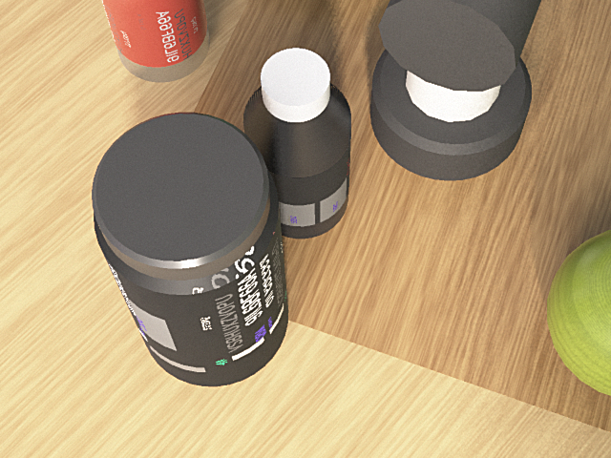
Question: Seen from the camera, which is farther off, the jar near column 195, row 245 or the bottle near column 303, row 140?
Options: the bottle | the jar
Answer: the bottle

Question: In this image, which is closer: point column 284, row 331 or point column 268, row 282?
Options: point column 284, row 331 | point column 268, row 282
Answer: point column 268, row 282

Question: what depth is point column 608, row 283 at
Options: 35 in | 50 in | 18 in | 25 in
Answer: 18 in

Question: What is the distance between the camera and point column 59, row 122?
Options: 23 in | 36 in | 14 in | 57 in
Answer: 23 in

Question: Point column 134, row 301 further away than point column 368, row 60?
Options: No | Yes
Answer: No

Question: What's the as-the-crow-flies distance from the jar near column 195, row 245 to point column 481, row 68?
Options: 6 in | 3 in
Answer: 6 in

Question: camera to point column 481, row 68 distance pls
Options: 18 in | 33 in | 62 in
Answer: 18 in

